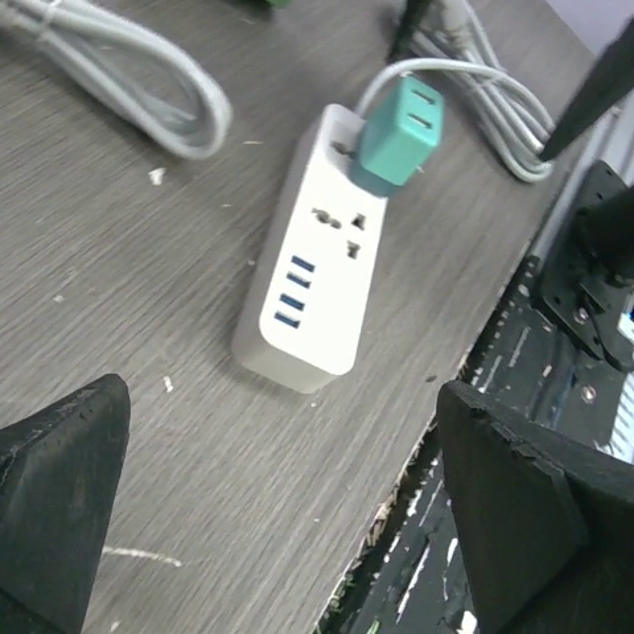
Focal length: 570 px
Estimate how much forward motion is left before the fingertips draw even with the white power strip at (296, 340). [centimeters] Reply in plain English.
Along where the gripper points, the separation between its tips and the white power strip at (296, 340) is 7 cm.
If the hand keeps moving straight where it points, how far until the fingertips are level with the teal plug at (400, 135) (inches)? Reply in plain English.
The fingertips would come level with the teal plug at (400, 135) after a forward move of 6 in.
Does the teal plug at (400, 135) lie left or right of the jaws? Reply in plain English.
The side of the gripper that the teal plug at (400, 135) is on is the right.
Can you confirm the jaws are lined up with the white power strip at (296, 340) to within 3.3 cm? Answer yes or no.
no
